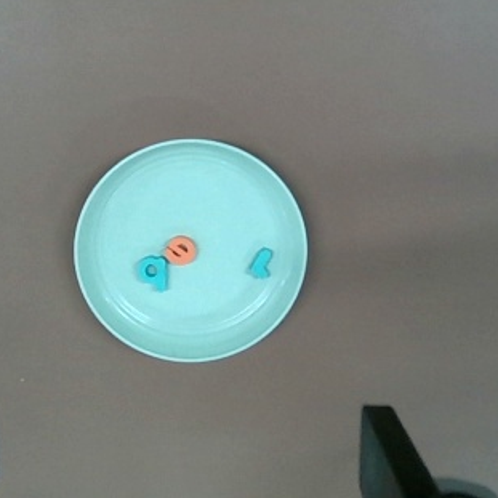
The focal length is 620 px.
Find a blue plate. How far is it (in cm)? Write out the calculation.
Location: (205, 309)
Endpoints: (74, 250), (306, 250)
Span in the image = 306 - 74 = 232 px
Real span: about 19.9 cm
Distance from the camera = focal length * real span / span in the image = 620 * 19.9 / 232 = 53.2 cm
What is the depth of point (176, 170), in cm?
53.3
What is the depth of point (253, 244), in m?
0.551
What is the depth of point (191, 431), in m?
0.592
